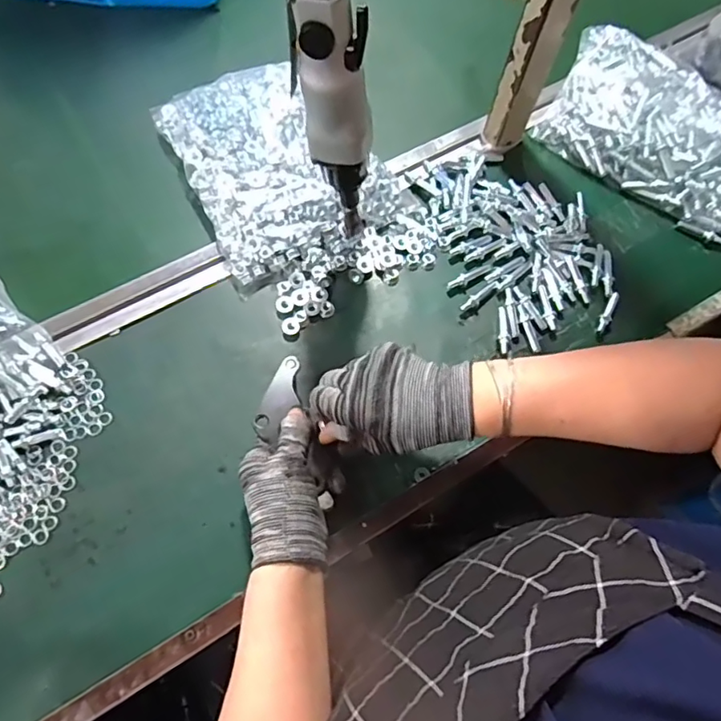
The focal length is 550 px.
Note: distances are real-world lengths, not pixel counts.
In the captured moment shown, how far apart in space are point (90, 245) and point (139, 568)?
1.038 ft

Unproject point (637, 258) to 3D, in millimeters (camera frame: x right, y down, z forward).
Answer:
(294, -107, 580)

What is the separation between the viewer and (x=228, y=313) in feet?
1.75

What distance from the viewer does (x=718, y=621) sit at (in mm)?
232

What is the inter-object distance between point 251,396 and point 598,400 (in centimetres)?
29.5

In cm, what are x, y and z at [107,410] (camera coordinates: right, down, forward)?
(-22.7, 4.5, 49.7)

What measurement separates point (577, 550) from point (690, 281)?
398 mm

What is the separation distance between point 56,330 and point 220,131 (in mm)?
257

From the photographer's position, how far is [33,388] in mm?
490

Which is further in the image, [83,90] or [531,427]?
[83,90]

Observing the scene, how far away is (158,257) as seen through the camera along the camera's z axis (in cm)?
54.9

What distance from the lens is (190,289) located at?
1.786 ft

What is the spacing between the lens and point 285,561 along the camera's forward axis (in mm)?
382

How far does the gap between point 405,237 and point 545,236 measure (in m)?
0.14

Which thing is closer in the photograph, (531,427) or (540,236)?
(531,427)

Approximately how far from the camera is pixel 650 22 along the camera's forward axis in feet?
3.30

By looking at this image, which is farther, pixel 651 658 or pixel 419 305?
pixel 419 305

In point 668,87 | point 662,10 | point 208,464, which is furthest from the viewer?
point 662,10

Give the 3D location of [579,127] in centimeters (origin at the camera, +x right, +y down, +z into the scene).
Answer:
(23.7, -25.2, 59.6)

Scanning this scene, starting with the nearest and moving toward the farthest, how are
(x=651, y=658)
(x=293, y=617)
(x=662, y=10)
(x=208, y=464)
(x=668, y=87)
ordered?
1. (x=651, y=658)
2. (x=293, y=617)
3. (x=208, y=464)
4. (x=668, y=87)
5. (x=662, y=10)

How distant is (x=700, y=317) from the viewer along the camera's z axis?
1.830ft

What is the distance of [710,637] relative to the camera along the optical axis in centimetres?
22.5

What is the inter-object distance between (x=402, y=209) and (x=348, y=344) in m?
0.16
